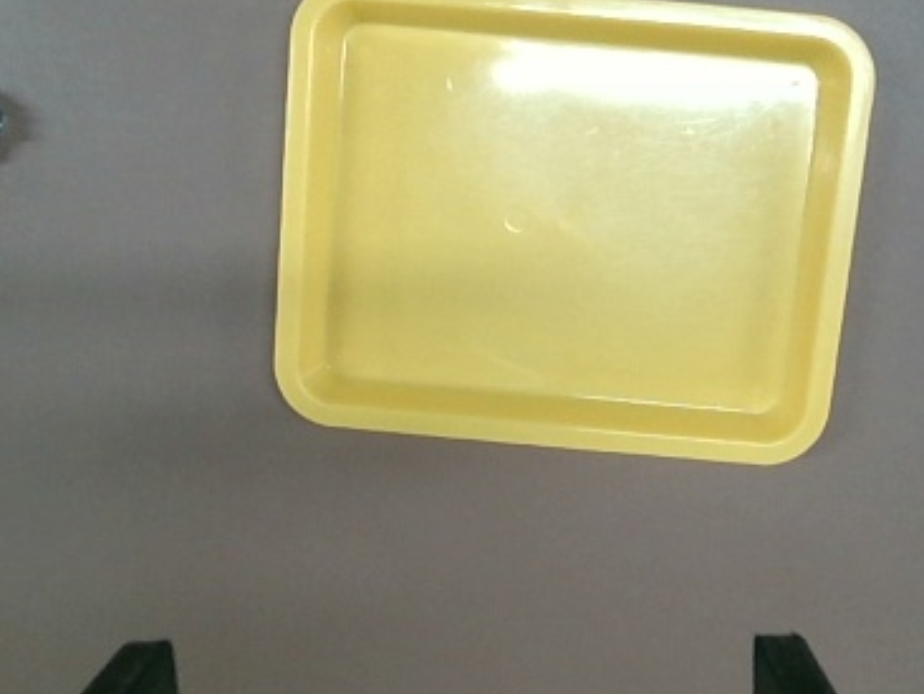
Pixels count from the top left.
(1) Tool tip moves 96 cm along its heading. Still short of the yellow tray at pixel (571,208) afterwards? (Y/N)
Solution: N
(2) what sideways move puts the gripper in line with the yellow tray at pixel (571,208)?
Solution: right by 4.0 cm
